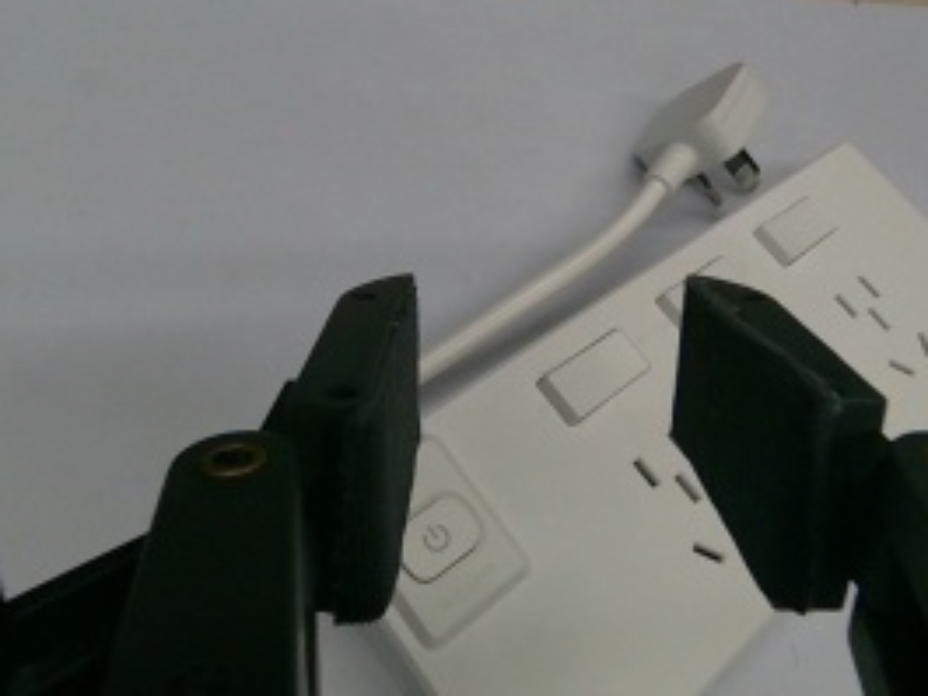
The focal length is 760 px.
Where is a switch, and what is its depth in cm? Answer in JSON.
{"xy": [593, 375], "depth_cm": 19.0}
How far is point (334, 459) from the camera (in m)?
0.078
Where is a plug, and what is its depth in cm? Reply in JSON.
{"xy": [691, 148], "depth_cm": 23.5}
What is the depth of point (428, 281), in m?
0.221
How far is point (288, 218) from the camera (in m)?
0.219
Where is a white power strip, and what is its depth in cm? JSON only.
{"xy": [583, 606], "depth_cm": 16.6}
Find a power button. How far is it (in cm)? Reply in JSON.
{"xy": [442, 533], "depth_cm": 16.3}
